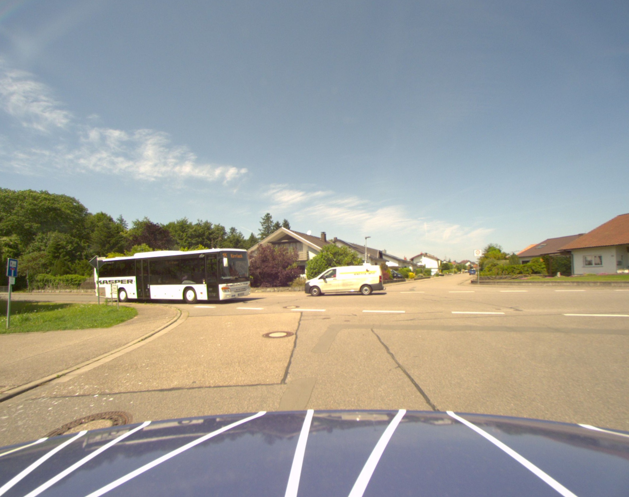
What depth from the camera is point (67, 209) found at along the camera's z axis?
2728 inches

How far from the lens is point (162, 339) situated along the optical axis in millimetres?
7213

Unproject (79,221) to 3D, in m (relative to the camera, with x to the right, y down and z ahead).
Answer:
(-68.99, -7.56, 79.89)

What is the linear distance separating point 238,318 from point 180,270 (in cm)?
1090

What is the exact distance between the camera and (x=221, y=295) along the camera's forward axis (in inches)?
560

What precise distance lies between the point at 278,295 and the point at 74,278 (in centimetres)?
3184

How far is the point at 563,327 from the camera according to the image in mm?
6995

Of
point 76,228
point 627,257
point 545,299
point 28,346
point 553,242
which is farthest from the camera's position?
point 76,228

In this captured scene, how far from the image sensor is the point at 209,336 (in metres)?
7.41

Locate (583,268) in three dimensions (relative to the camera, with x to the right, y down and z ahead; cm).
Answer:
(3189, 246, 3265)

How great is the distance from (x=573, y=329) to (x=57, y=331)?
15470mm

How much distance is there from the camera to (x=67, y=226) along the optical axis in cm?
7000

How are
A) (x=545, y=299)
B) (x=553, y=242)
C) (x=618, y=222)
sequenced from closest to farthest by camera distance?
(x=545, y=299), (x=618, y=222), (x=553, y=242)

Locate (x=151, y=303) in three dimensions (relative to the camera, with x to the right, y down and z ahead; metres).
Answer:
(-11.13, 3.76, 18.08)

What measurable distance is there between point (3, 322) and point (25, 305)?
5.26 metres

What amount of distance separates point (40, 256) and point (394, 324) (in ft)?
181

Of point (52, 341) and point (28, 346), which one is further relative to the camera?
point (52, 341)

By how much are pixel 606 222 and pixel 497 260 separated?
64.4 ft

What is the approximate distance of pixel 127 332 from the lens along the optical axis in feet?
27.4

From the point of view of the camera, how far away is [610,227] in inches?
1317

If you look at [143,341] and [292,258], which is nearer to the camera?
[143,341]

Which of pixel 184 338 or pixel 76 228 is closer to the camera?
pixel 184 338

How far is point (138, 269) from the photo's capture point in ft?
60.6
